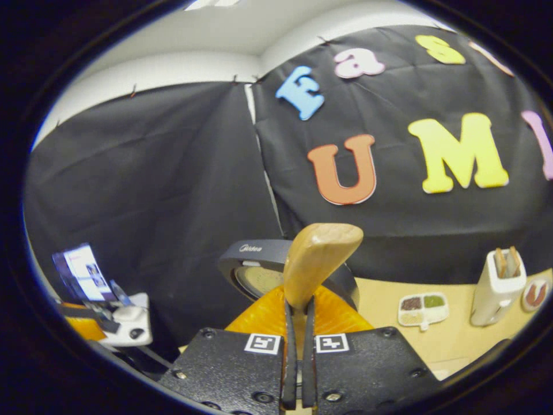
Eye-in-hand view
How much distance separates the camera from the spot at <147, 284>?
The camera is 0.818 m from the spot at <147, 284>.
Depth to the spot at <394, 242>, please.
Its depth is about 0.608 m.
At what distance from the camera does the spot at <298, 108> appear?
0.796 m from the camera.
